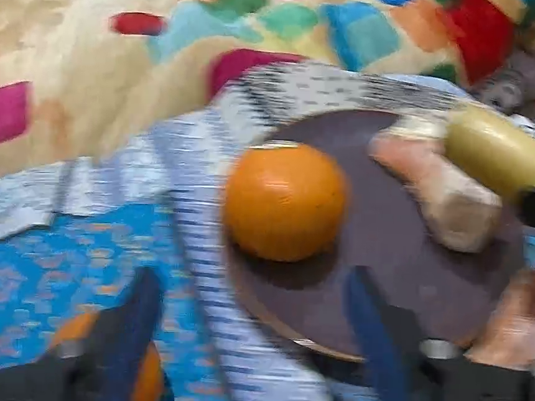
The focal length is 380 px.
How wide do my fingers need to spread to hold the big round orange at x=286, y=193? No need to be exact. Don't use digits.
six centimetres
